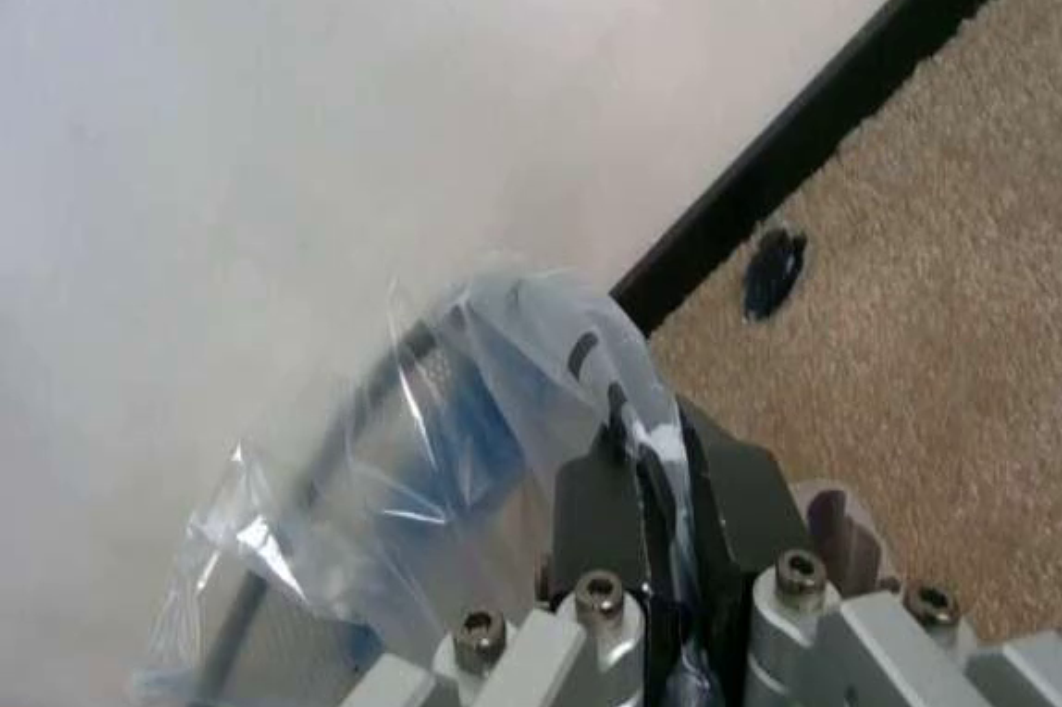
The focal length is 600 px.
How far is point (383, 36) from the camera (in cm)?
35.0
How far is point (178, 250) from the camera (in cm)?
39.6
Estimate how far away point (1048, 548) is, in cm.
29.9
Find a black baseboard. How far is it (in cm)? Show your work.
Location: (777, 173)
Endpoints: (778, 114), (825, 162)
Size in pixels = √((825 - 778)² + (162 - 114)²) = 67 px
Physical size ≈ 4.7 cm
Distance from the camera = focal length × physical size / size in pixels = 600 × 4.7 / 67 = 42.1 cm
